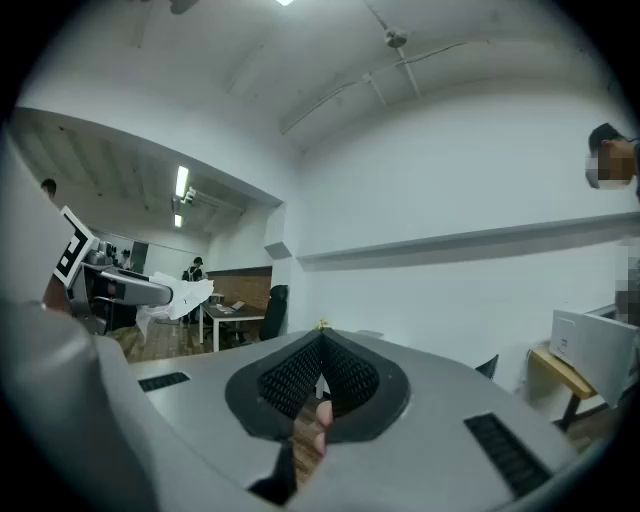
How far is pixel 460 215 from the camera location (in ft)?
2.356

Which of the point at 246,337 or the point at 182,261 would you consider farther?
the point at 182,261

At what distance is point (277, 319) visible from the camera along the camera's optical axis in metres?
1.313

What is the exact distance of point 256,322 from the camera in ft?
7.117

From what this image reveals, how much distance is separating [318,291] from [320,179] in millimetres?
1236

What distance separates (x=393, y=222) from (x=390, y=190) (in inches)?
10.76

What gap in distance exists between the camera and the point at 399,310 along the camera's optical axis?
1005 millimetres

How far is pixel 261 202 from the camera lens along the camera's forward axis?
2.570m

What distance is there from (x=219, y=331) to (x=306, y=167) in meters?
3.254

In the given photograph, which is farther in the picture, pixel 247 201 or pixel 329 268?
pixel 247 201

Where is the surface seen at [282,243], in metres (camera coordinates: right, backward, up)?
(-0.407, -1.545, 0.127)

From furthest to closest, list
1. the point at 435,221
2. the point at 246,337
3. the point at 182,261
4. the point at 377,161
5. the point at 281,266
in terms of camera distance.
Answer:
the point at 182,261 → the point at 246,337 → the point at 281,266 → the point at 377,161 → the point at 435,221

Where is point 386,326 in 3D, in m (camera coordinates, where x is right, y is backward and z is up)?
(0.495, -1.039, -0.540)

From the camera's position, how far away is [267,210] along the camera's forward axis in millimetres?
2328

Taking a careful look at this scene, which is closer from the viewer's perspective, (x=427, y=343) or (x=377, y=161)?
(x=427, y=343)

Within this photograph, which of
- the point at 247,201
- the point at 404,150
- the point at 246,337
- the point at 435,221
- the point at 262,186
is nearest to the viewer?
the point at 435,221

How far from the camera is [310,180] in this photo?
67.90 inches

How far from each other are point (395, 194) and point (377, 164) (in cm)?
37.5

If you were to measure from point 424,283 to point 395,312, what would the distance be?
29.9 cm

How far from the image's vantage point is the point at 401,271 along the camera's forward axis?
1.058m

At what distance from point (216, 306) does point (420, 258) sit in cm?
248.1

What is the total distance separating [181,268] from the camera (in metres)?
4.242

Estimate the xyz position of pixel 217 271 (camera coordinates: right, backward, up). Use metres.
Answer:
(-3.024, -3.884, -0.461)
